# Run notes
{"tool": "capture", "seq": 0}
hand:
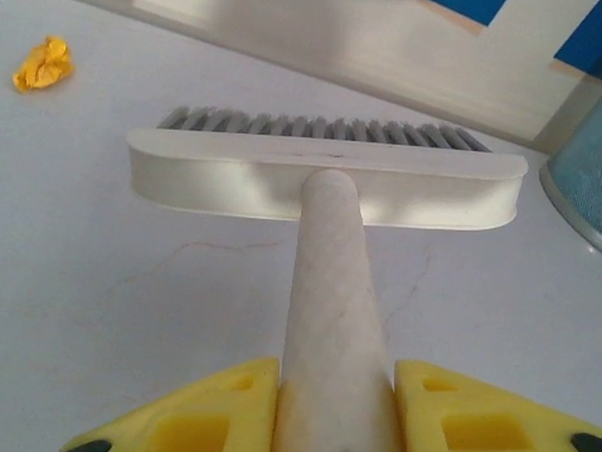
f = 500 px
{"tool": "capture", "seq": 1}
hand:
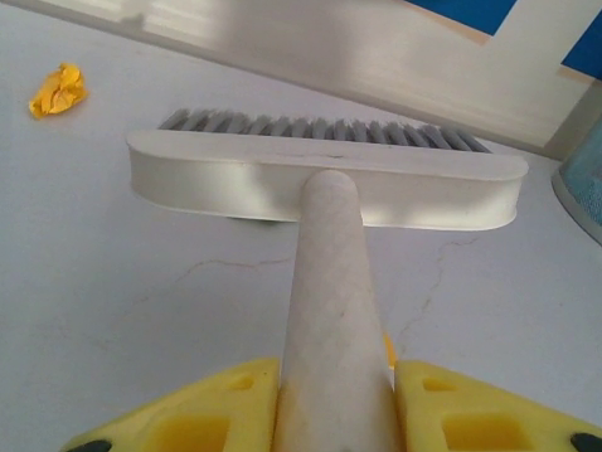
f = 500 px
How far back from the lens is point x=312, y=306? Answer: That's 10.7 cm.
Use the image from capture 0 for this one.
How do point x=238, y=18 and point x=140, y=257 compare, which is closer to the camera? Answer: Point x=140, y=257.
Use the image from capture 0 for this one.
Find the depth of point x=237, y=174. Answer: Close to 17.8 cm.
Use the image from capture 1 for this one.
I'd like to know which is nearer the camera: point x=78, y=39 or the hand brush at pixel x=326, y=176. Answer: The hand brush at pixel x=326, y=176 is closer to the camera.
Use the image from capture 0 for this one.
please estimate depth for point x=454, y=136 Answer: I'd say 21.8 cm.
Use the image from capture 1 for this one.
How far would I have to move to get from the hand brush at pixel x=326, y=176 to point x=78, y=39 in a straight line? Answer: Straight line: 42.1 cm.
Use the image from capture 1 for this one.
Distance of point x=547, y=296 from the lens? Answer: Somewhere near 47.4 cm.
